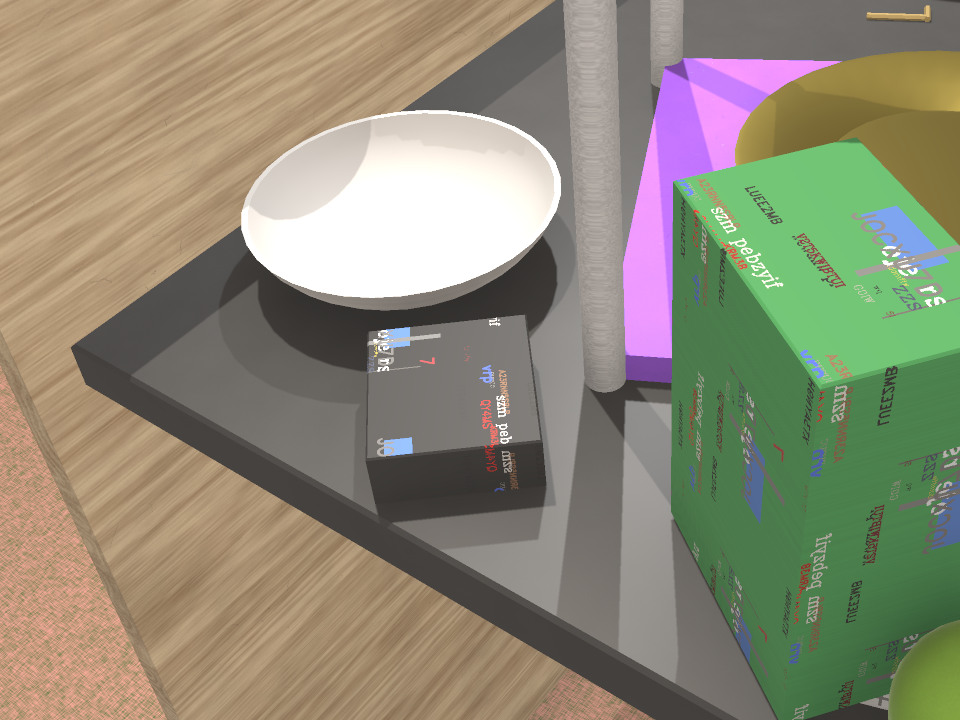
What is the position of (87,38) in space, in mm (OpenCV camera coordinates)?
(-189, -155, 614)

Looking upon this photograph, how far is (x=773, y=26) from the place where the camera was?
0.78 metres

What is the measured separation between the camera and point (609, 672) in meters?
0.47

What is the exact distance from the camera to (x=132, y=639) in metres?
0.82

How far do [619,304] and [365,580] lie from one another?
531 mm

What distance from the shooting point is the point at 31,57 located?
1.947 ft

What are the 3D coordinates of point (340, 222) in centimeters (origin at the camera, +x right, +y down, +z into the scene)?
(-7.2, -7.1, 66.1)

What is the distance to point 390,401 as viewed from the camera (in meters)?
0.53

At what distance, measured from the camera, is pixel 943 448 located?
351 millimetres

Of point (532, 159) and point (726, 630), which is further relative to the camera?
point (532, 159)

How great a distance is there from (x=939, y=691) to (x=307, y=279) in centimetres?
35.3

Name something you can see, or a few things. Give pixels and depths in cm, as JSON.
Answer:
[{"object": "bowl", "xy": [401, 208], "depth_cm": 66.7}, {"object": "hex key", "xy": [902, 16], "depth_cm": 76.8}]

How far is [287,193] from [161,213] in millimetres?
83

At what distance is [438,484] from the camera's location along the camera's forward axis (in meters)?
0.51

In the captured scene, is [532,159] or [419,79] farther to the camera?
[419,79]

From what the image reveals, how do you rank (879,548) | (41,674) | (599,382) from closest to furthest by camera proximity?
(879,548) → (599,382) → (41,674)

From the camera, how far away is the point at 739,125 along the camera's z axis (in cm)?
67.5

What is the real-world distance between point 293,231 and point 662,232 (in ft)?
0.61
